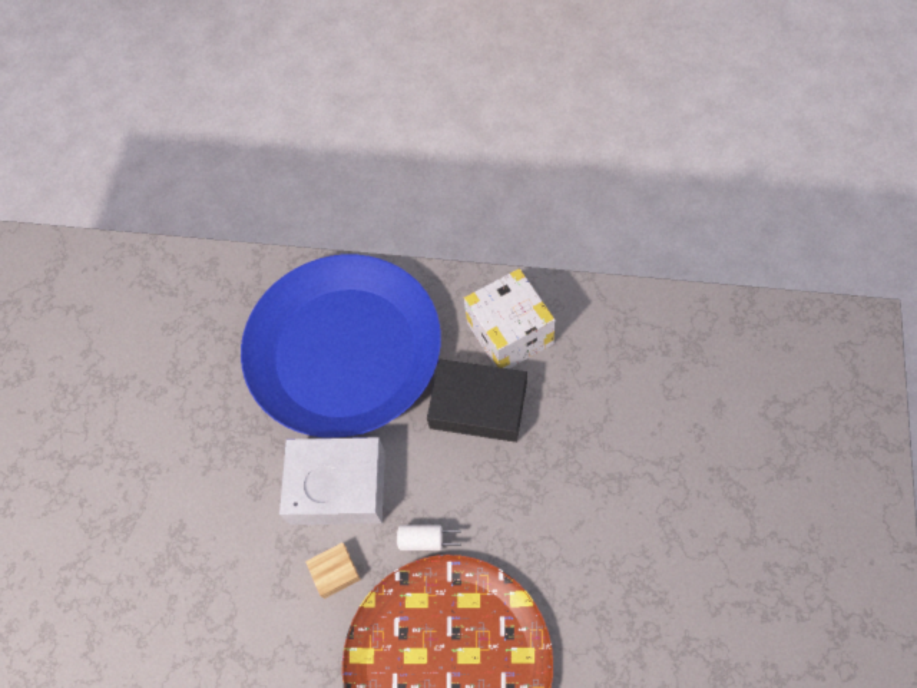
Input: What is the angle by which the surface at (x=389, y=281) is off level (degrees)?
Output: 38
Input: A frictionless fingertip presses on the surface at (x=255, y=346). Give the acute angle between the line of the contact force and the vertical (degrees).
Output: 40
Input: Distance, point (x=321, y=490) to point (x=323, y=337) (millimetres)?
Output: 190
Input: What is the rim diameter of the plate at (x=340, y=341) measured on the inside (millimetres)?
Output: 215
